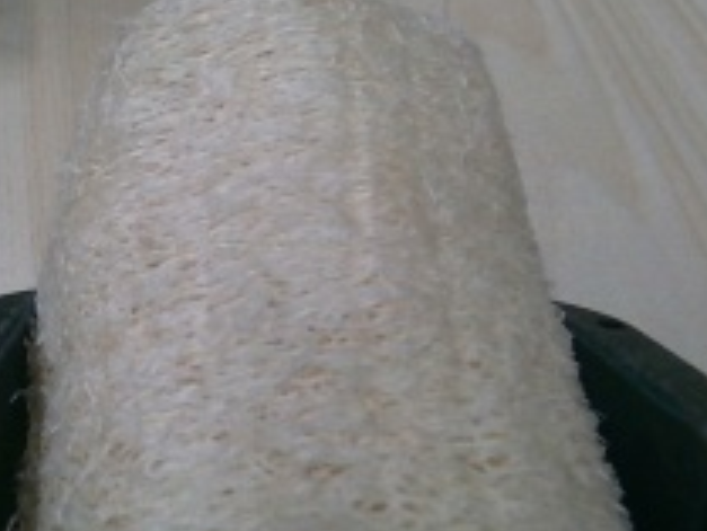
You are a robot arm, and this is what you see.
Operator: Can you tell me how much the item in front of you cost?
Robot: I can't tell what it cost from this picture.
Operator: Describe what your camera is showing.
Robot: A pale, fibrous loofah fills most of the view, lying on a light wood-grain surface with dark gripper fingers on both sides.
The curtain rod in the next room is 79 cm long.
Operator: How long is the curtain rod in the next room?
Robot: The curtain rod is 79 cm long.
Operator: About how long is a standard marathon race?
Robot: About 42.2 kilometers
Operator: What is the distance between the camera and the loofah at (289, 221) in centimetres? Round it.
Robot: 7 cm.
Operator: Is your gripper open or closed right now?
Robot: My gripper is open, with its dark fingers spread apart on either side of the view.
